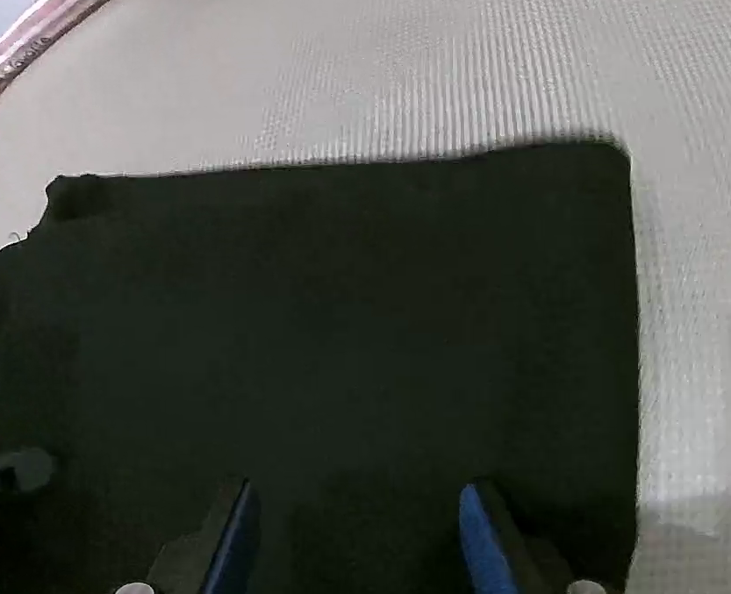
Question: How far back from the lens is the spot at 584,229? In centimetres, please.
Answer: 13.4 centimetres

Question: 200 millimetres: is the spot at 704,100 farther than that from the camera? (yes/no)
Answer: no

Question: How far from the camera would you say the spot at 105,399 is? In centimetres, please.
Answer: 18.2 centimetres

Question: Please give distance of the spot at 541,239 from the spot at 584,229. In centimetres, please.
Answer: 1.2 centimetres

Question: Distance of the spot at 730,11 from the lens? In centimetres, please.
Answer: 15.1 centimetres

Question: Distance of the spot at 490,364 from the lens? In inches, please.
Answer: 5.2 inches

